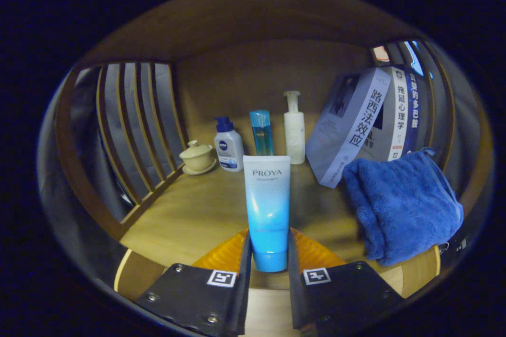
[request] Does the blue tube @ (267, 168) span more than 2 centimeters in width?
[reply] yes
[request] Which horizontal direction does the saucer @ (188, 171) take toward the blue tube @ (267, 168) in this image, right or left?
[reply] right
[request] If the slim blue bottle @ (258, 115) were slid to the saucer @ (188, 171), which way would it move in the image, down or up?
[reply] down
[request] is the blue tube @ (267, 168) farther from the camera than the slim blue bottle @ (258, 115) or closer? one word please
[reply] closer
[request] In camera-relative terms, what left/right, up/down and forward/back movement carries the saucer @ (188, 171) to the position of the white-and-blue bottle @ (229, 142)?
[reply] right 11.3 centimeters; up 7.0 centimeters; back 2.8 centimeters
[request] On screen, is the blue tube @ (267, 168) positioned down or up compared with the slim blue bottle @ (258, 115)?
[reply] down
